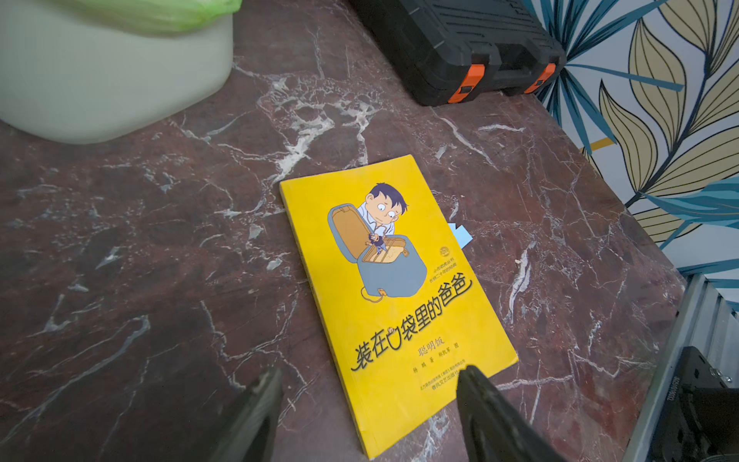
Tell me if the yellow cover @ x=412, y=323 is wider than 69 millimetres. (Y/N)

Y

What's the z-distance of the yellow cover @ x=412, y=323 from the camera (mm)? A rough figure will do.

220

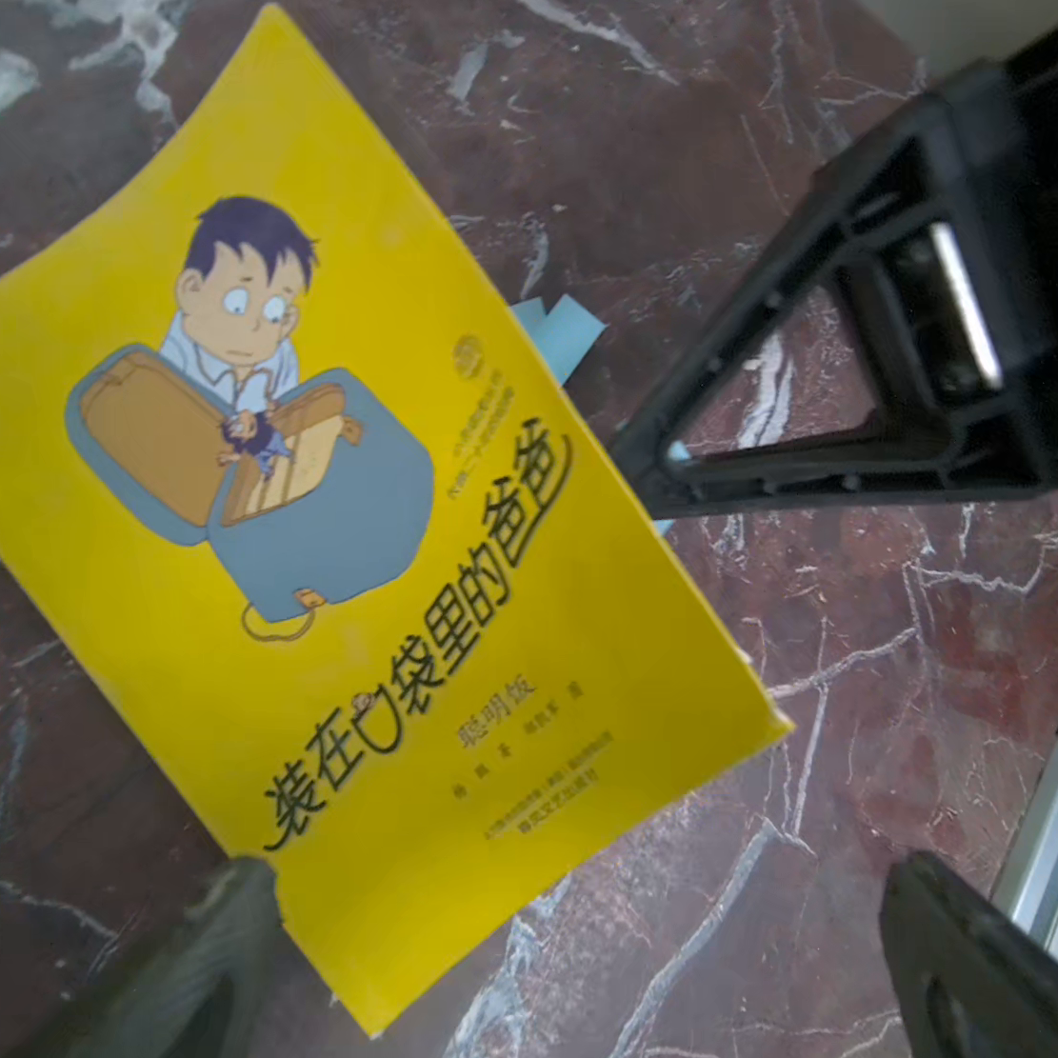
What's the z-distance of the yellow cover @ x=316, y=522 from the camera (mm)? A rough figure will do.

168

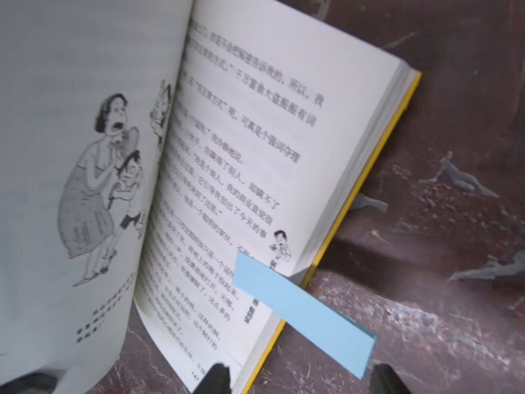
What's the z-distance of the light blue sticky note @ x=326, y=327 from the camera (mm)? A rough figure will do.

123

